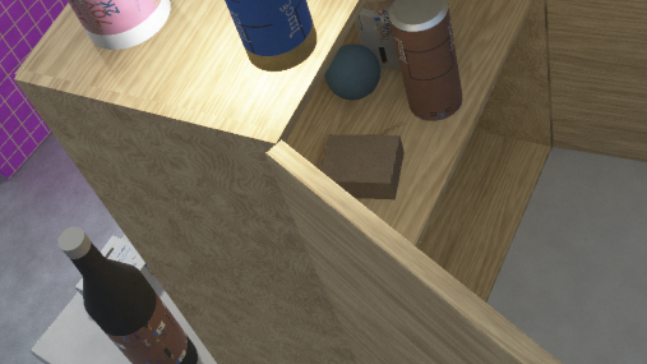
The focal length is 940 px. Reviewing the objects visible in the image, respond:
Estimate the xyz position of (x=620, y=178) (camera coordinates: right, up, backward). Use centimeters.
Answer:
(37.2, 0.4, -121.8)

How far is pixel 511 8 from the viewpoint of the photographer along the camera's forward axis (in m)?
1.008

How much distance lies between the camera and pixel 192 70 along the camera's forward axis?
0.633 m

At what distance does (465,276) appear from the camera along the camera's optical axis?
3.845ft

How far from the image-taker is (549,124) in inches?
48.11

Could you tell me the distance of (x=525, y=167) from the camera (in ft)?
4.090

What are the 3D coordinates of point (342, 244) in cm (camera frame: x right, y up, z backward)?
(1.2, -3.8, -57.6)

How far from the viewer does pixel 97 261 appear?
38.96 inches

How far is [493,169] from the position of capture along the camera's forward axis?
1256mm

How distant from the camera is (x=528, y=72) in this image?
1157 mm

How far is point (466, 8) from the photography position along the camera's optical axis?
102.3cm

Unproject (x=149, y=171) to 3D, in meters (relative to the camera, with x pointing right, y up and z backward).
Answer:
(-0.130, 0.008, -0.697)
